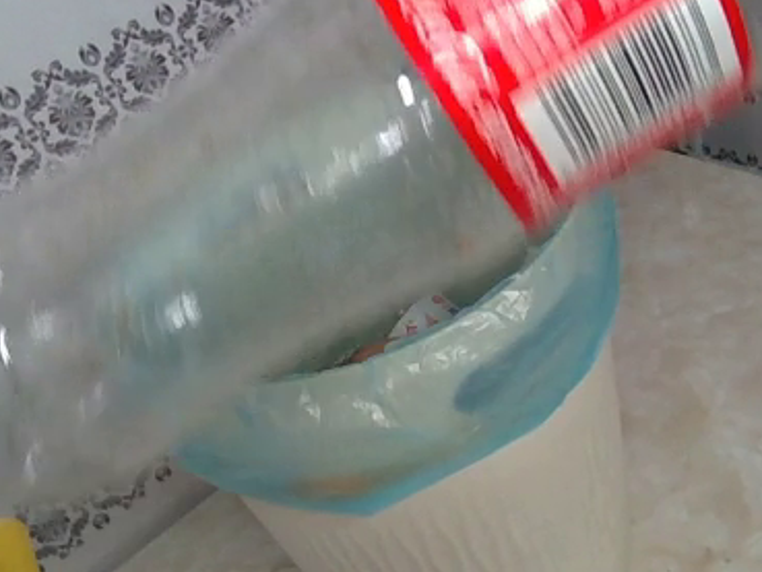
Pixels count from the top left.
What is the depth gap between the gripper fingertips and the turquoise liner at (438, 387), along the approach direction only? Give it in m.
Looks like 0.201 m.
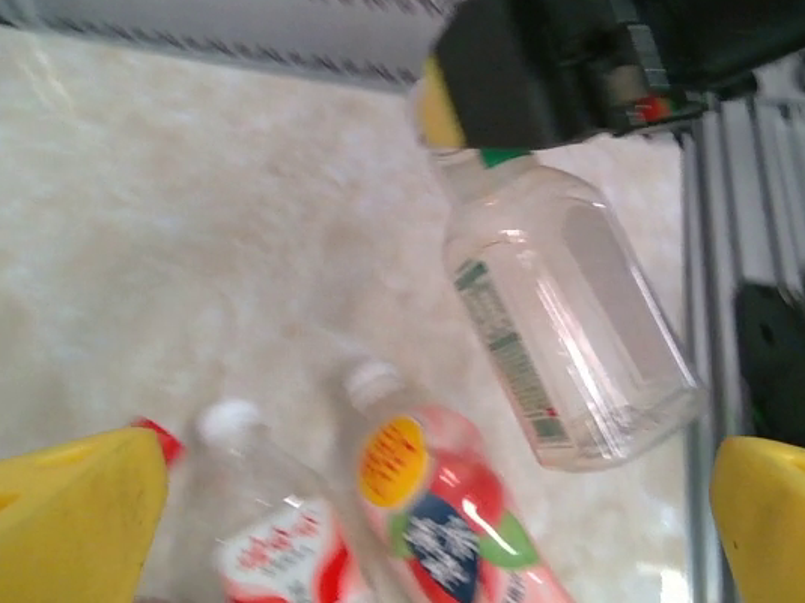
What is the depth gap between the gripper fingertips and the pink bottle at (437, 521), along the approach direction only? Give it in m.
Looks like 0.112 m.
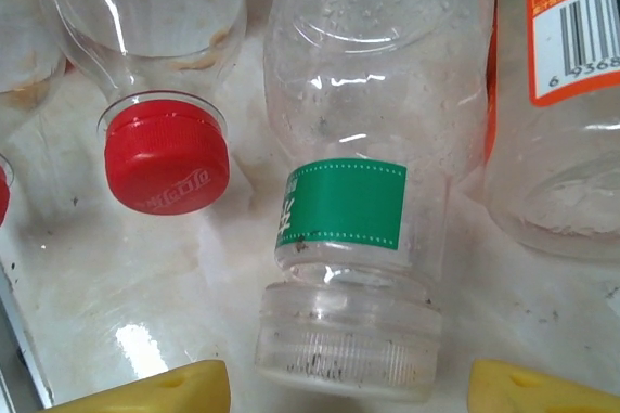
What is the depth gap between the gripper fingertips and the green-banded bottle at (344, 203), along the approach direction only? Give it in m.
Looks like 0.011 m.
